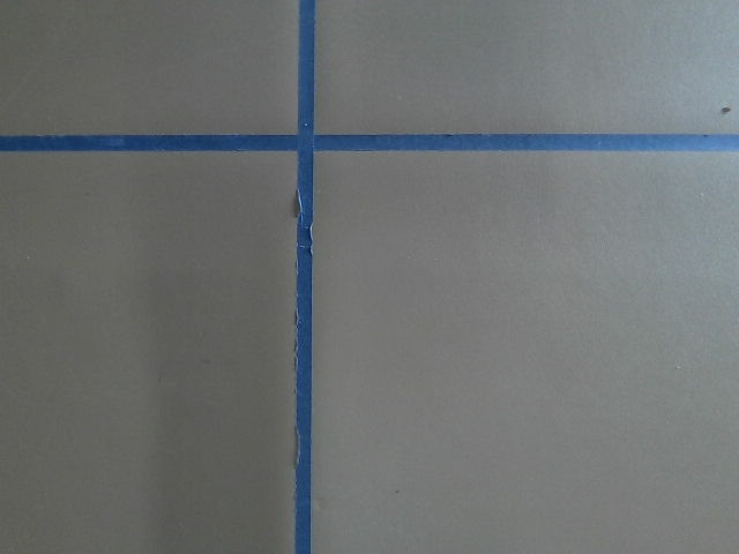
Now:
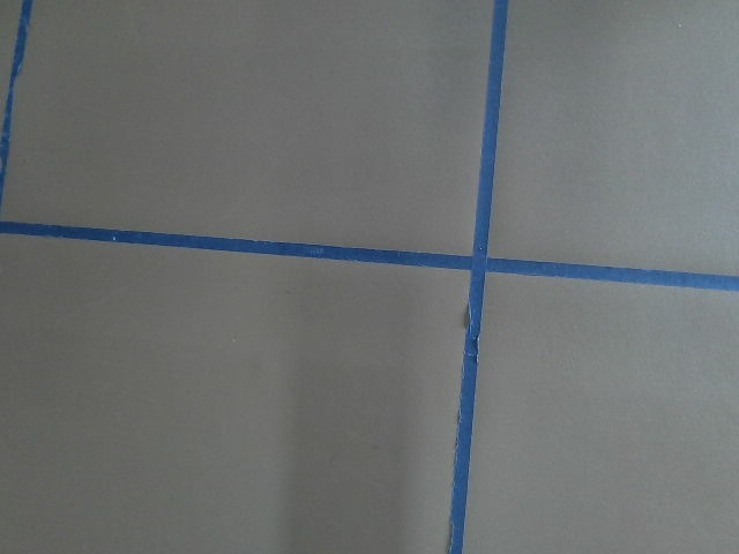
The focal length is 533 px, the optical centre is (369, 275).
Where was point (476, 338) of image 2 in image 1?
[308, 228]
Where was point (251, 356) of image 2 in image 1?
[51, 273]
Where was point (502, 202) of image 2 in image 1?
[326, 69]
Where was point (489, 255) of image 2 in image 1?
[316, 132]
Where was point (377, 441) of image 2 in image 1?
[207, 354]
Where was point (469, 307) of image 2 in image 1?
[298, 193]
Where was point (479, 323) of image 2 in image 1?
[311, 210]
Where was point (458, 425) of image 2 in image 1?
[297, 325]
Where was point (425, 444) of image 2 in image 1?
[262, 351]
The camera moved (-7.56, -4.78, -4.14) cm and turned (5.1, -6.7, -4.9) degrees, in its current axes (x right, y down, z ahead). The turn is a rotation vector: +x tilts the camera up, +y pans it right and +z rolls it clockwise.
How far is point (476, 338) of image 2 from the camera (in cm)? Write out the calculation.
In image 1: (308, 228)
Lens distortion: small
Without the rotation = (308, 228) rotated by (-5.1, 6.7, 4.9) degrees = (373, 273)
Shift in x = 373 - 476 = -103 px
Pixels from centre = 373 - 369 = 4 px
Depth = (focal length × move right - pixels from centre × move ahead) / shift = (533 × (-7.56) - 4 × (-4.14)) / (-103) = (-4029.48 - (-16.56)) / (-103) = -4012.92 / (-103) = 39.0 cm
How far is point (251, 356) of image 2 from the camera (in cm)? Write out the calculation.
In image 1: (51, 273)
Lens distortion: small
Without the rotation = (51, 273) rotated by (-5.1, 6.7, 4.9) degrees = (129, 296)
Shift in x = 129 - 251 = -122 px
Pixels from centre = 129 - 369 = -240 px
Depth = (focal length × move right - pixels from centre × move ahead) / shift = (533 × (-7.56) - (-240) × (-4.14)) / (-122) = (-4029.48 - 993.6) / (-122) = -5023.08 / (-122) = 41.2 cm
